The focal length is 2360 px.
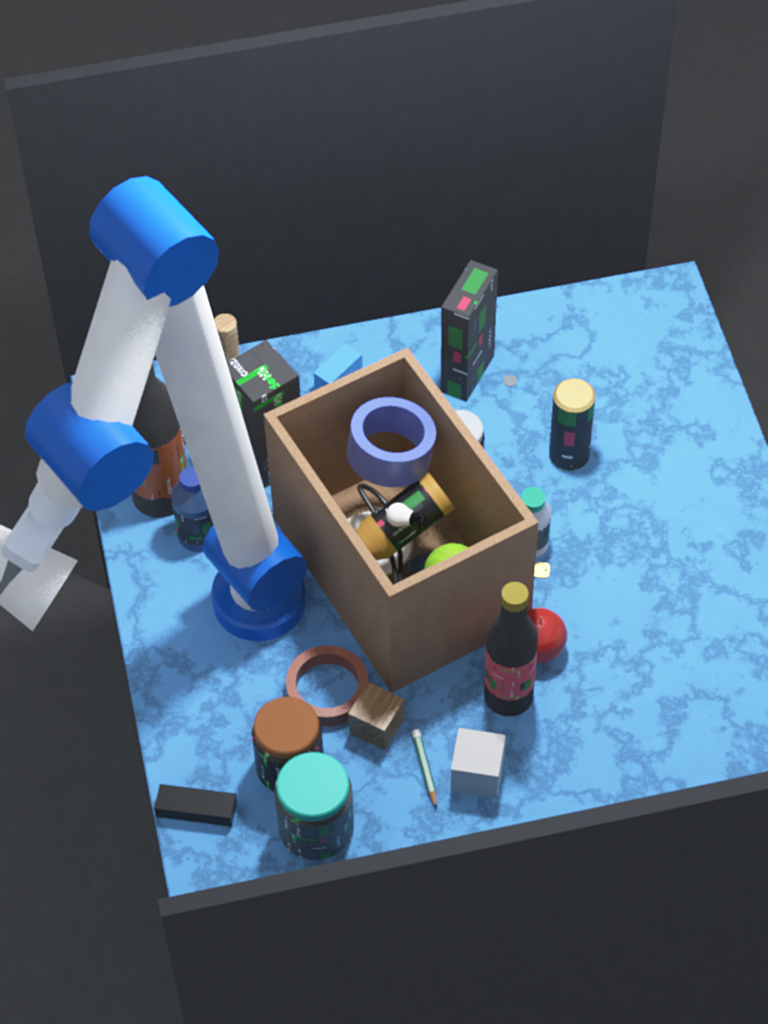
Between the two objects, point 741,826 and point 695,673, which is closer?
point 741,826

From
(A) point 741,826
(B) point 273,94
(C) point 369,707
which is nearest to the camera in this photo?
(A) point 741,826

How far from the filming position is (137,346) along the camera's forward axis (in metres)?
2.28

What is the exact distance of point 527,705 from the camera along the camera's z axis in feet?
9.31

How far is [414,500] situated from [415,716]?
26.0 cm

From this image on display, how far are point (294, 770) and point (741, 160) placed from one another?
2.19 m

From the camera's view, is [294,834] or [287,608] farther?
[287,608]

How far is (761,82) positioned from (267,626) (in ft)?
7.09

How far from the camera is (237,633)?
2897 millimetres

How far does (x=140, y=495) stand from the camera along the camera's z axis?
9.778 feet

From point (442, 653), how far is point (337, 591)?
15.0cm

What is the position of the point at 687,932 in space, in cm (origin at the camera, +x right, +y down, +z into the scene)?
(35.7, 49.5, 277.5)

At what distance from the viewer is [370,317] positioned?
3.52m

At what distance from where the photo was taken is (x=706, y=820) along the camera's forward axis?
99.71 inches

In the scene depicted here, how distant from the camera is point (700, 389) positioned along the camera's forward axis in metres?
3.12

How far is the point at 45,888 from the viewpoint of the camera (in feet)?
11.96

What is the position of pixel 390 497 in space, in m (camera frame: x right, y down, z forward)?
(0.008, -0.019, 3.021)
